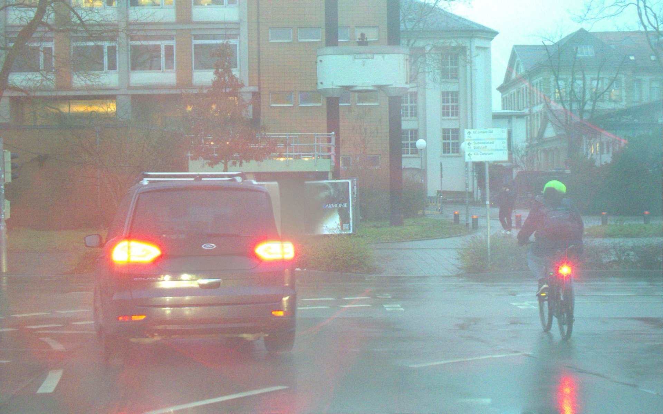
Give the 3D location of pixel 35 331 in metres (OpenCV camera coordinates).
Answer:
(-2.50, 1.09, 10.09)

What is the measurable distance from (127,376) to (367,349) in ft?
6.89

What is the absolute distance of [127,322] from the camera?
33.5 ft

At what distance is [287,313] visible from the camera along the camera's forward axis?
1052 centimetres

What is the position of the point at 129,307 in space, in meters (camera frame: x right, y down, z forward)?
(-1.74, 0.90, 10.27)

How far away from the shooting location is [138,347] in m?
10.5

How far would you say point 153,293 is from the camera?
10312 millimetres

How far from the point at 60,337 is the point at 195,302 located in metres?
1.19

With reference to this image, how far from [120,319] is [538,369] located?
4421mm

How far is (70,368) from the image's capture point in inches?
402

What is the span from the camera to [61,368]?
33.4 ft

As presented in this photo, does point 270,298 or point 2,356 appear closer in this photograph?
point 270,298

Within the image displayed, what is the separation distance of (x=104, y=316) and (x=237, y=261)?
1237 mm

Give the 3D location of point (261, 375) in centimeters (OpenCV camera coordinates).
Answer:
(-60, 152, 1050)

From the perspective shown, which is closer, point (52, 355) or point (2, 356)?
point (52, 355)

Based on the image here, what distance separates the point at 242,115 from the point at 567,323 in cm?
1770

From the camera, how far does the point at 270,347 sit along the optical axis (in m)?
10.5

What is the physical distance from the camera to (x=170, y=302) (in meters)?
10.3

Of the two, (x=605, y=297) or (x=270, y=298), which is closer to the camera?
(x=270, y=298)

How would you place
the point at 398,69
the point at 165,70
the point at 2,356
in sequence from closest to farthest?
1. the point at 2,356
2. the point at 398,69
3. the point at 165,70

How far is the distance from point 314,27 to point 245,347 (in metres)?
57.5

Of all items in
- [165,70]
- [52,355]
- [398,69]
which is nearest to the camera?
[52,355]

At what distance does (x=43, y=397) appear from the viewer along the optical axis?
9730mm
